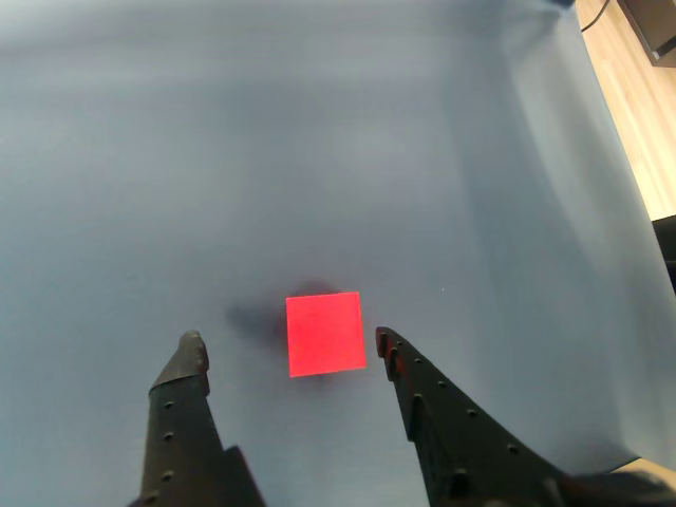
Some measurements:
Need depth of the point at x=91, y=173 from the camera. 156 mm
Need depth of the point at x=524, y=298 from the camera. 183 mm
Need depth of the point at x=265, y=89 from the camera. 179 mm
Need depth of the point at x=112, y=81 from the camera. 166 mm
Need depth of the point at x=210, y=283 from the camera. 156 mm
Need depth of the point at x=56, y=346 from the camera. 139 mm
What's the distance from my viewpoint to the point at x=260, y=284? 160 mm
